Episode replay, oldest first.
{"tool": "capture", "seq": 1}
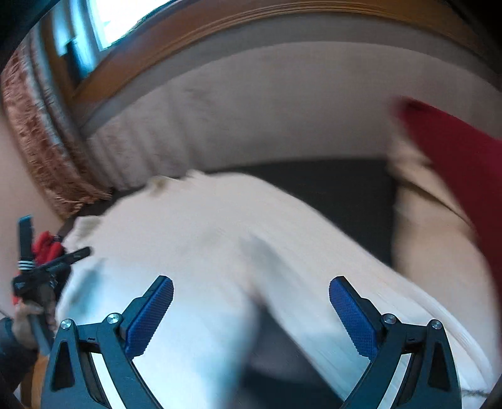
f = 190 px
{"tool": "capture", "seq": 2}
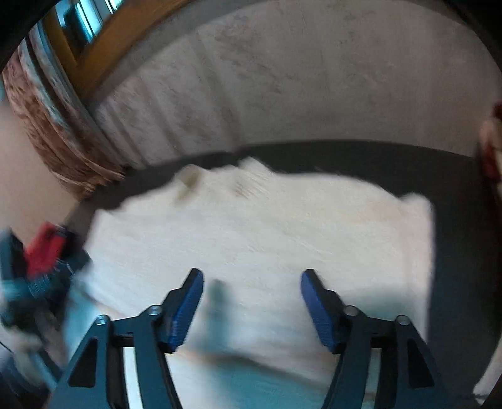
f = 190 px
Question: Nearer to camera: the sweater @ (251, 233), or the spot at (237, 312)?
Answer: spot at (237, 312)

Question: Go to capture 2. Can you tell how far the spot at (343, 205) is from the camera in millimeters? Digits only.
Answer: 157

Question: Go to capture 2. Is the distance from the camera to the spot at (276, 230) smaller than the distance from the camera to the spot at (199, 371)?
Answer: no

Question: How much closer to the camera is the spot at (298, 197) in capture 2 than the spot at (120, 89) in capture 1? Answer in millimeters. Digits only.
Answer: 176

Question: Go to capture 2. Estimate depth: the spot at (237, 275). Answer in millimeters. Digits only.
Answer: 151

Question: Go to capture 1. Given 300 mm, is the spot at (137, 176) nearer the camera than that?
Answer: no

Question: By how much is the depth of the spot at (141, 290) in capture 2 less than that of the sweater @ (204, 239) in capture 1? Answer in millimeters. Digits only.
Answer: 81

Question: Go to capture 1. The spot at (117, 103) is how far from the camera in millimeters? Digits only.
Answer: 392

